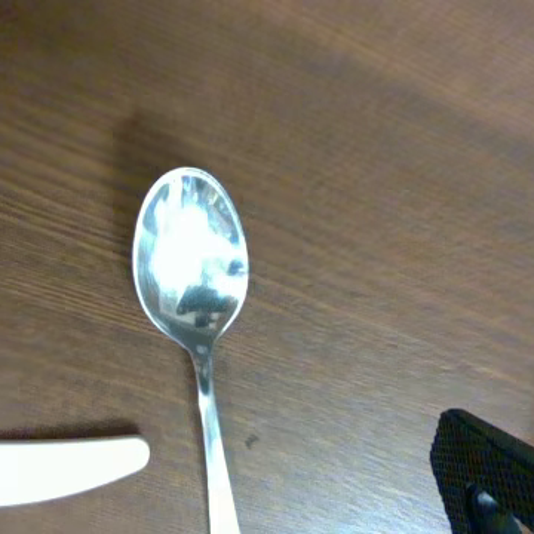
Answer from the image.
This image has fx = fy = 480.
Quick one: gripper-relative move to the white plastic knife, all three components in millimetres?

left 64, then down 74, then forward 55

The gripper tips — how far from the metal spoon in millimetres?

81

